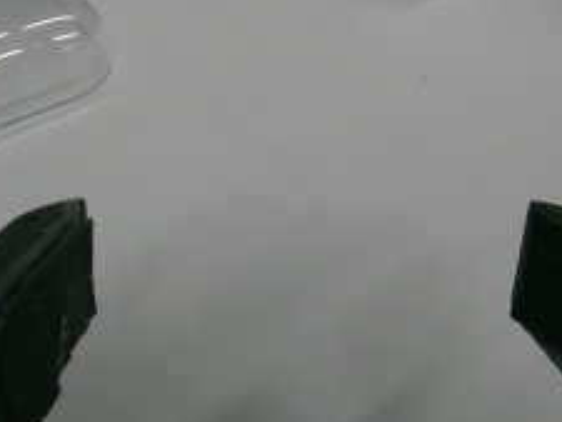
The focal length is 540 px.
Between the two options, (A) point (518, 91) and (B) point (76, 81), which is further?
(A) point (518, 91)

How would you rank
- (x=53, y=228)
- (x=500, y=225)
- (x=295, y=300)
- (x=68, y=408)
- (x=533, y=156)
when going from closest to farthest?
(x=53, y=228) < (x=68, y=408) < (x=295, y=300) < (x=500, y=225) < (x=533, y=156)

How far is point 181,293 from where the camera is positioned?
0.161 metres

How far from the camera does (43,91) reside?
206 mm

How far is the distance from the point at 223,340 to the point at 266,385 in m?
0.017

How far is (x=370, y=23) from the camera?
0.833ft

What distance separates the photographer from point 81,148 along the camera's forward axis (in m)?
0.192

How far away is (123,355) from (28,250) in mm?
81

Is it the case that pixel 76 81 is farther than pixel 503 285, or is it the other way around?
pixel 76 81

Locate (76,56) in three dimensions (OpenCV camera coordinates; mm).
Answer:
(-84, -64, 217)

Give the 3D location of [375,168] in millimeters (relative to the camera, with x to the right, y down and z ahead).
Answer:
(34, -16, 199)

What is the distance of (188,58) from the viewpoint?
0.227m

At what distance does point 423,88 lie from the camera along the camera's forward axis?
22.8cm

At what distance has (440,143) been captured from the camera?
0.686 ft

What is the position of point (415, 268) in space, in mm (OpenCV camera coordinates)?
(42, 18, 174)

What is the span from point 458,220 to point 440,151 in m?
0.033

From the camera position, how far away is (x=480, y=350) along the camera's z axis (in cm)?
15.9

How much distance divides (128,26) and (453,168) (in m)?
0.152

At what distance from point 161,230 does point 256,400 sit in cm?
6.2

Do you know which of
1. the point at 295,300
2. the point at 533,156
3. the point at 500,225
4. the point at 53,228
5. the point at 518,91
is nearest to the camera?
the point at 53,228

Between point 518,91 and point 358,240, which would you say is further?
point 518,91

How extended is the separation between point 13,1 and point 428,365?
213mm

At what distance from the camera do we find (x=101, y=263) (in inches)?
6.49
